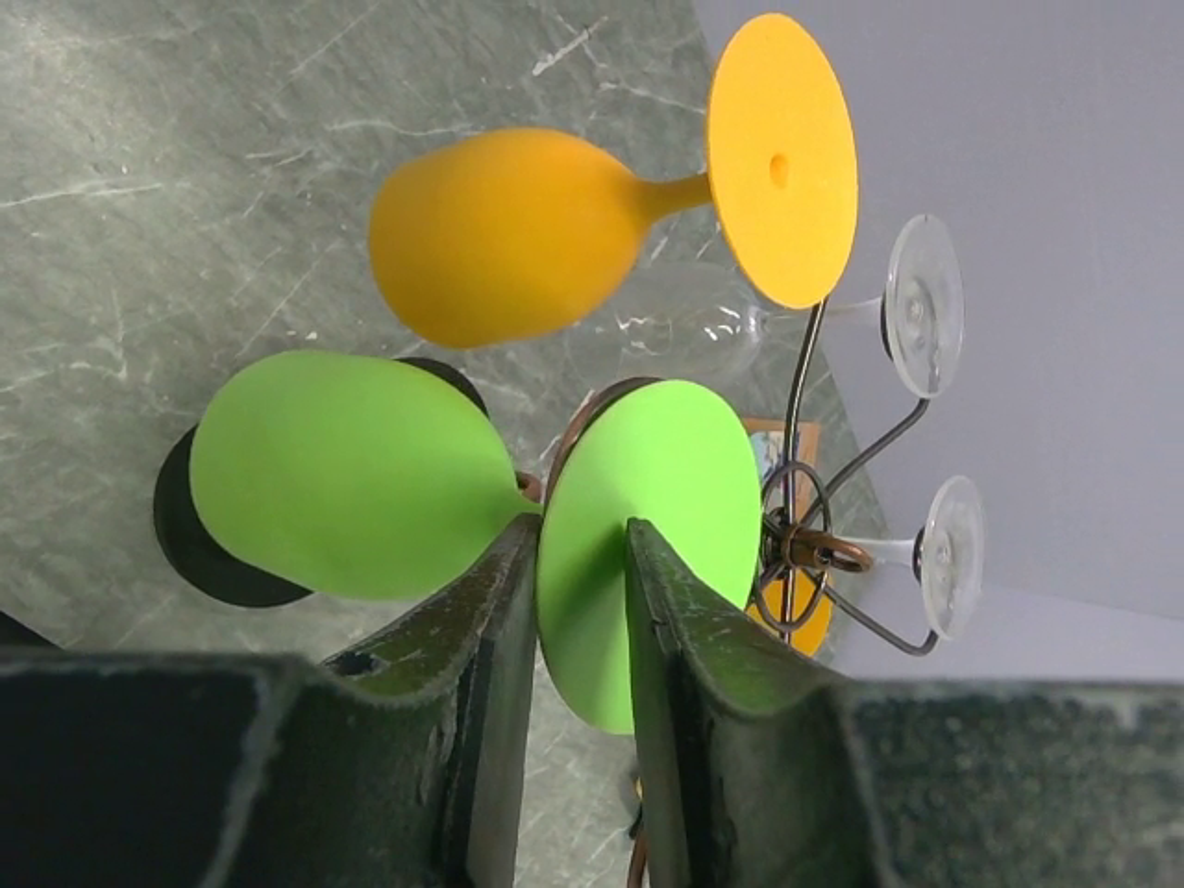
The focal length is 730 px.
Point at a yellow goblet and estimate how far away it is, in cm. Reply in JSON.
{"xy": [504, 232], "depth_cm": 24.3}
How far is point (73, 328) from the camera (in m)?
0.355
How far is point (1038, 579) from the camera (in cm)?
96.5
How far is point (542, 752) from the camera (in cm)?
61.1
